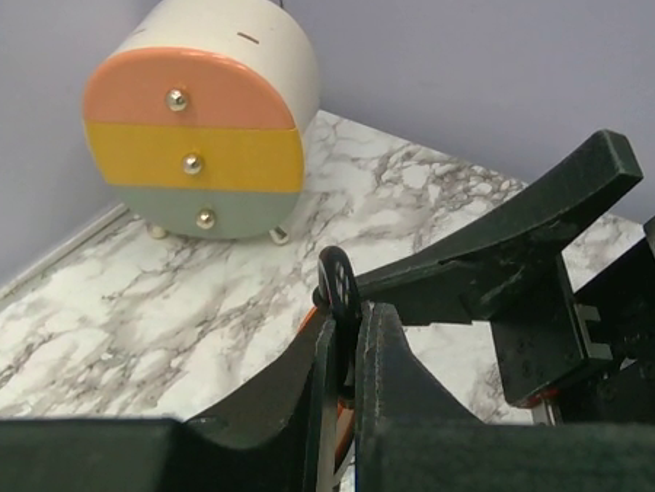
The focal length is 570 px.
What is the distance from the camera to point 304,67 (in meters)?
0.65

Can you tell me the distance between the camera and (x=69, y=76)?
2.160 ft

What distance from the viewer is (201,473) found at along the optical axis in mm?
37

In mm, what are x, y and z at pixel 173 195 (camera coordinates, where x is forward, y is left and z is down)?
(659, 171, -56)

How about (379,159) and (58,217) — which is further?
(379,159)

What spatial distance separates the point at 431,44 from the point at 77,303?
57.0 cm

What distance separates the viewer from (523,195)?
194 millimetres

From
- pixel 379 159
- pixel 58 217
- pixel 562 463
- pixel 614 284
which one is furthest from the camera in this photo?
pixel 379 159

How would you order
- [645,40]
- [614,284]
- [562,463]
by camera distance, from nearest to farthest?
[562,463]
[614,284]
[645,40]

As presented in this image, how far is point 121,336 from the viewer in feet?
2.05

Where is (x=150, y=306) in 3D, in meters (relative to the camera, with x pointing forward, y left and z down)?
(0.654, 0.195, 0.067)

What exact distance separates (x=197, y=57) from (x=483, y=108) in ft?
1.44

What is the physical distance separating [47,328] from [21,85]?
257 mm

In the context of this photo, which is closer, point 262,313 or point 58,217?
point 262,313

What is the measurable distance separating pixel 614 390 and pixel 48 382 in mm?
562

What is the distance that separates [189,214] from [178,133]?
0.361 feet

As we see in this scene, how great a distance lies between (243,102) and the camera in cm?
57.0

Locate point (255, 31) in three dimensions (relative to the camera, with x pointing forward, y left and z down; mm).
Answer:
(602, 74, -224)

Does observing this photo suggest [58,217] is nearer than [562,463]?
No

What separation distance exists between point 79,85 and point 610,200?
25.41 inches

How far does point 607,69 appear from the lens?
678mm

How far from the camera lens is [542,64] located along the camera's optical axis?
2.374 feet

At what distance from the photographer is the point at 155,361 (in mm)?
601
